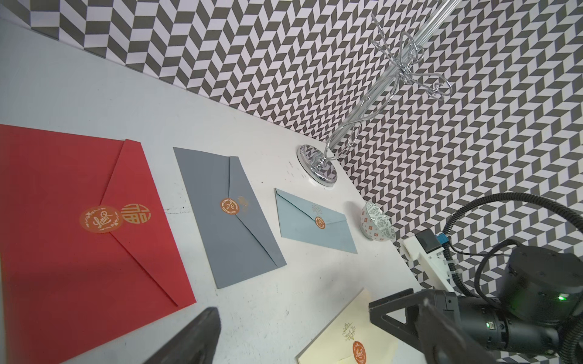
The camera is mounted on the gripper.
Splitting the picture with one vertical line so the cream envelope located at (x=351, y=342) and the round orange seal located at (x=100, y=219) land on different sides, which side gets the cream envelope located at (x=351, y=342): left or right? Right.
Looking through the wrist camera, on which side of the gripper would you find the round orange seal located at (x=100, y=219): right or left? Left.
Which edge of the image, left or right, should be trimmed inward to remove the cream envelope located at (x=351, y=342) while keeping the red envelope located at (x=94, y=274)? Right.
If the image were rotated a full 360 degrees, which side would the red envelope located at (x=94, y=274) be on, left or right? Left.
